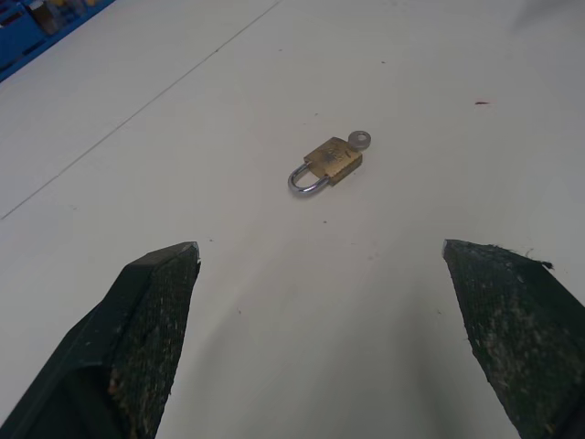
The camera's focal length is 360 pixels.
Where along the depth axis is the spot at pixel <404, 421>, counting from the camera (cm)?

11.0 cm

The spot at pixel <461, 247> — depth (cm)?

9.4 cm

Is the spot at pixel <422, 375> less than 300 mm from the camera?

yes

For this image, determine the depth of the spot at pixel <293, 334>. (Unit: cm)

14.6 cm

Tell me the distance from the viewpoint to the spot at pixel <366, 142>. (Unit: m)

0.200 m

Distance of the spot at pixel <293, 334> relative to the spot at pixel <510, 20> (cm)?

25.2 cm

